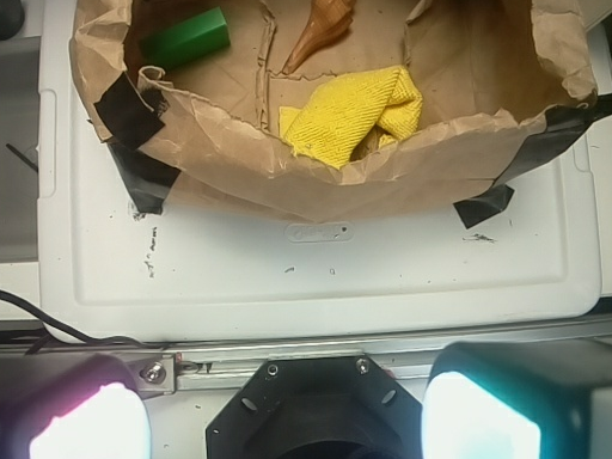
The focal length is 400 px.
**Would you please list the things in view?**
I can see a paper bag, a yellow cloth, a green block, an orange-brown spiral object, black tape, a white plastic surface, a black cable and parts of a gripper.

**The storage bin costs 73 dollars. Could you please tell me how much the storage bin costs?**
The storage bin costs 73 dollars.

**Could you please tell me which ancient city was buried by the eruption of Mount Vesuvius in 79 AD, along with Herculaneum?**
Pompeii

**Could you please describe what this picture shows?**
An open brown paper bag, held with black tape on a white plastic surface, contains a yellow cloth, a green block and an orange-brown spiral object, with parts of a gripper visible at the bottom.

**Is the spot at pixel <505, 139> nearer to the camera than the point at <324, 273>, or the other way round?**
the spot at pixel <505, 139>

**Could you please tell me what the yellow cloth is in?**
The yellow cloth is in the brown paper bag.

